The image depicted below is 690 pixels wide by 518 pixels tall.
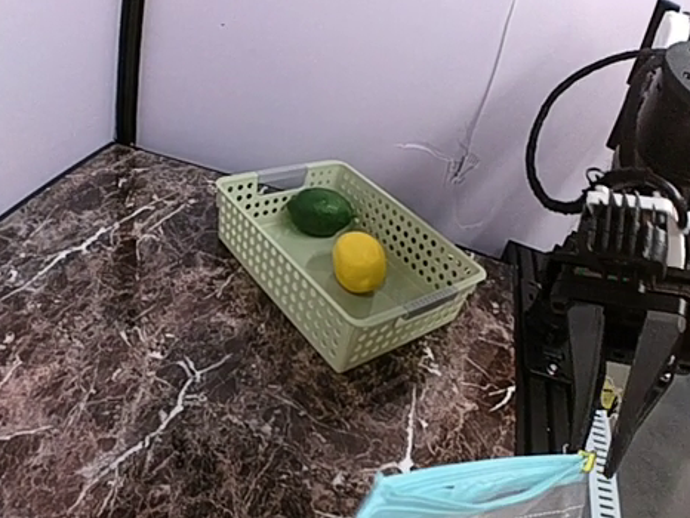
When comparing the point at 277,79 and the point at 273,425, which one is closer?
the point at 273,425

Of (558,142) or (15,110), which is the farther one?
(558,142)

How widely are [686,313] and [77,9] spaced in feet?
2.719

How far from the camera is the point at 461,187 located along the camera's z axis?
806mm

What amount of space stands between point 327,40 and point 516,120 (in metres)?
0.312

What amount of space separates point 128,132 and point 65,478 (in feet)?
2.297

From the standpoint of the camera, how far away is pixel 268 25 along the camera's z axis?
745mm

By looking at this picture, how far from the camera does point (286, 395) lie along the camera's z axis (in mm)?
479

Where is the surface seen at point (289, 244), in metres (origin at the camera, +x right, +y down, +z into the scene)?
(-0.074, -0.019, 0.679)

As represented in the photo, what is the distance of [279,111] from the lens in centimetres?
81.7

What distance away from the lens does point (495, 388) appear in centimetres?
54.5

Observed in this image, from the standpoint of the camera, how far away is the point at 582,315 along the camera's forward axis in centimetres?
22.7

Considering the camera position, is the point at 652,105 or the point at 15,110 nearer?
the point at 652,105

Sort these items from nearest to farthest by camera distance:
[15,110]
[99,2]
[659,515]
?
[659,515]
[15,110]
[99,2]

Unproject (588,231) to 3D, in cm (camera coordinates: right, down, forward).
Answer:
(9.0, -1.1, 17.4)

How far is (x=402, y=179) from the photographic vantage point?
82.7cm

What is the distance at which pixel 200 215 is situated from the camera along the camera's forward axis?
0.699 metres

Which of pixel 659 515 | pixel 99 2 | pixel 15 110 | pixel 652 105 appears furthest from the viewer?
pixel 99 2

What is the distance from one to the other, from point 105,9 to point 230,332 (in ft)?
1.929

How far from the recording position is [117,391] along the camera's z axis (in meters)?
0.435

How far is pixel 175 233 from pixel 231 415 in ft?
0.973

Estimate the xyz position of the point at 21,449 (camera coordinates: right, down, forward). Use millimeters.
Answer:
(-281, 161, 356)

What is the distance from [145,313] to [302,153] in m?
0.424
